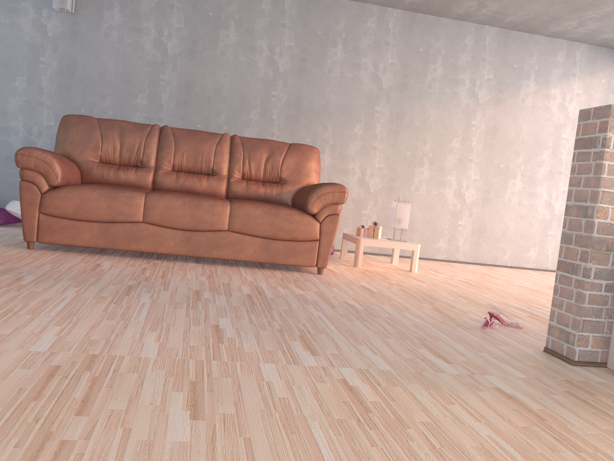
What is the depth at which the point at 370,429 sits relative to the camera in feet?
4.86

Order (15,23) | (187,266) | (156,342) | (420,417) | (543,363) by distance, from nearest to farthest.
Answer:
(420,417)
(156,342)
(543,363)
(187,266)
(15,23)

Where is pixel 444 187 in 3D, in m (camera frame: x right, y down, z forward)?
(1.43, -0.44, 6.08)

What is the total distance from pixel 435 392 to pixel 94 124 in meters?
3.60

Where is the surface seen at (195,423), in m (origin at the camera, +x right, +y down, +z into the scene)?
(-0.27, 0.46, 1.40)

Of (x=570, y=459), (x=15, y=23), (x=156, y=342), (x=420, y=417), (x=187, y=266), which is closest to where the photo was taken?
(x=570, y=459)

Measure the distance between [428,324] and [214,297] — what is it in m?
1.06

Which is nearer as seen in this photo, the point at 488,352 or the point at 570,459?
the point at 570,459

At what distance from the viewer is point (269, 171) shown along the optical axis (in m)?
4.70

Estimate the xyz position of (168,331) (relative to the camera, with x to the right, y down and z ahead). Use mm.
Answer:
(-520, 377, 2195)

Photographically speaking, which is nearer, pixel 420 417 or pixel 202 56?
pixel 420 417

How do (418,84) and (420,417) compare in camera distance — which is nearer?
(420,417)

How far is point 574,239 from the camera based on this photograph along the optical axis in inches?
96.2

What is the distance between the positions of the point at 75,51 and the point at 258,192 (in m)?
2.29

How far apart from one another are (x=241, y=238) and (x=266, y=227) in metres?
0.18

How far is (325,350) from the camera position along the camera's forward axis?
2177 millimetres

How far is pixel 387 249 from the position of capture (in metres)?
6.03

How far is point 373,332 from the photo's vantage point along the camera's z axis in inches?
100

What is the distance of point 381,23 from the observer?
19.0 feet

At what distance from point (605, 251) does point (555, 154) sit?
4.29m

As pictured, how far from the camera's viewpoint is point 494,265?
626cm

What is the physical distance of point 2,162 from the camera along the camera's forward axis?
5.13 m

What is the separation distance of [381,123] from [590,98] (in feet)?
7.76
